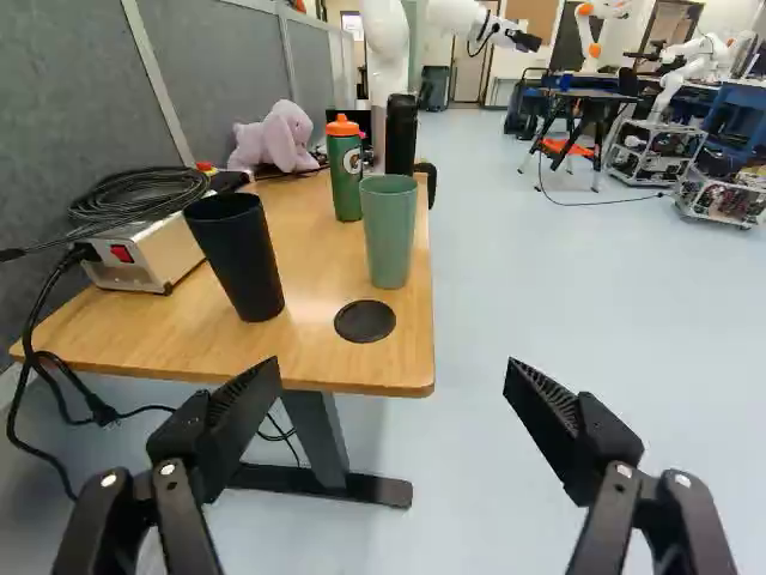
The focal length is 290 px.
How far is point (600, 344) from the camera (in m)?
1.300
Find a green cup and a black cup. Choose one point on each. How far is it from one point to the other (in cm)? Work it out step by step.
Green cup: pixel (389, 197), depth ≈ 38.2 cm
Black cup: pixel (228, 224), depth ≈ 32.3 cm
Gap in the image plane ≈ 18.9 cm
Depth gap = 38.2 − 32.3 = 5.9 cm
Total distance = √(gap in the image plane² + depth gap²) = √(18.9² + 5.9²) = 19.8 cm
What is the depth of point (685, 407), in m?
1.054
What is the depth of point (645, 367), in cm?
120.4
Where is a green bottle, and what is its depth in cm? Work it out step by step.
Position in the image: (344, 143)
Edge pixels: (330, 168), (360, 166)
Apparent size = √((360 − 330)² + (168 − 166)²) = 30 px
Actual size ≈ 6.6 cm
Depth = focal length × actual size ÷ apparent size = 290 × 6.6 ÷ 30 = 63.8 cm
